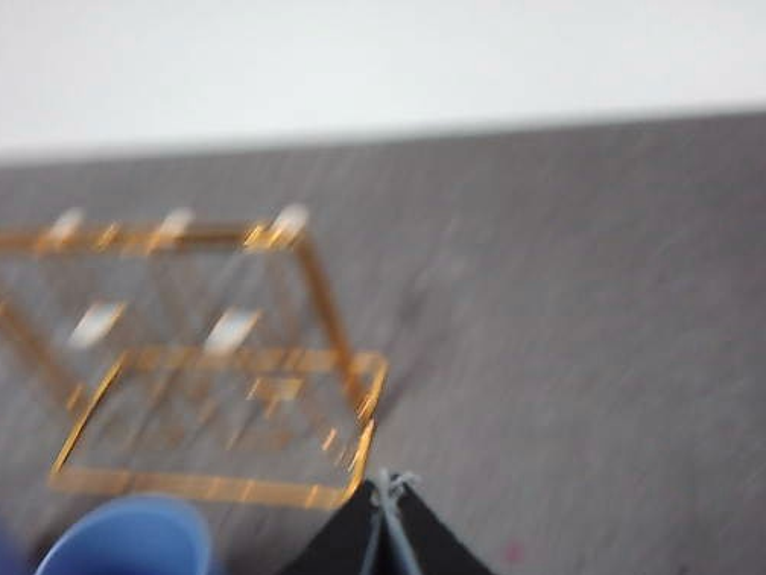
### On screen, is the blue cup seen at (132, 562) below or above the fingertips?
In the photo, the blue cup seen at (132, 562) is below the fingertips.

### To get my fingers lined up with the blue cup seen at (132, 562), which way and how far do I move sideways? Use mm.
Should be 136 millimetres left.

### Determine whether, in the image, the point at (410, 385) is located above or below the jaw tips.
In the image, the point at (410, 385) is above the jaw tips.

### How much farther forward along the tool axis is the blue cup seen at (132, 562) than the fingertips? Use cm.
Something like 18.7 centimetres.

